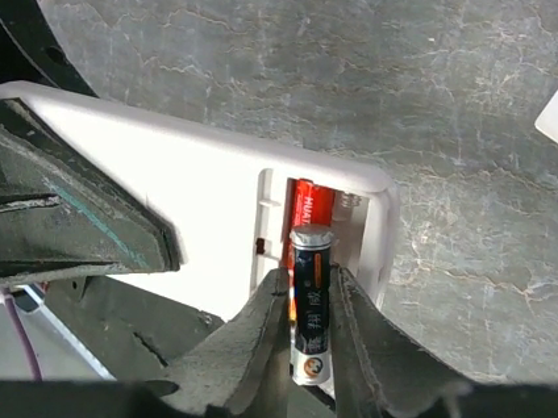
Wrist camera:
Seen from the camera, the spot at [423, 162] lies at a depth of 266 millimetres.
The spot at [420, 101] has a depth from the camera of 263 millimetres.
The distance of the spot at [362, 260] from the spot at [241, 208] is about 34 millimetres.
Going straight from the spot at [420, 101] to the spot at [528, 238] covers 79 millimetres.
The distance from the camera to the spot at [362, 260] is 143 millimetres.
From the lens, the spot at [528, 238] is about 240 millimetres away.
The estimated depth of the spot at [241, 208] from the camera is 150 millimetres.
